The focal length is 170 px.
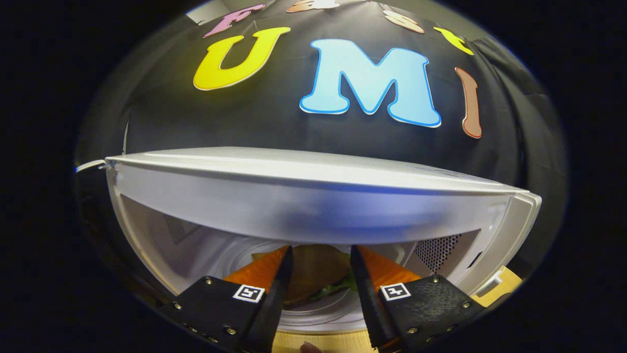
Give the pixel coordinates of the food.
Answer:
(318, 271)

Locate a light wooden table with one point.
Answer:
(323, 344)

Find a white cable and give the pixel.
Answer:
[88,165]

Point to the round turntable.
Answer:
(323,318)

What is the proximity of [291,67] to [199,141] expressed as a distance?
324 millimetres

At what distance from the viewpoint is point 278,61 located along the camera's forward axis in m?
0.328

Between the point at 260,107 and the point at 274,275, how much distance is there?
0.381m

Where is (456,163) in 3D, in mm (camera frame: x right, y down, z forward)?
(404, -46, 349)

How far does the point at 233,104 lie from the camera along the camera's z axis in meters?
0.353

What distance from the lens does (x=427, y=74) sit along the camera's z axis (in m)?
0.296

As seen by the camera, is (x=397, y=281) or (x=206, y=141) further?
(x=206, y=141)

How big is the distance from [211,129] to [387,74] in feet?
1.552

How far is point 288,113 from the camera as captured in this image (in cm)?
35.2

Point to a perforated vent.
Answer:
(437, 252)

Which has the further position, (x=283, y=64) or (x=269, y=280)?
(x=283, y=64)

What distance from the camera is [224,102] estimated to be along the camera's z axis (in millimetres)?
352

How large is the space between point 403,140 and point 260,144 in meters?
0.329

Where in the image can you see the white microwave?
(318, 195)

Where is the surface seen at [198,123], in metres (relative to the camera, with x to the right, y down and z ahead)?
(-0.322, -0.169, 0.365)

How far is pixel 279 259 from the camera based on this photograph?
0.388ft

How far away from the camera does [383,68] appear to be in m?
0.309

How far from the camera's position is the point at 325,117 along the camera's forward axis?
1.136 ft
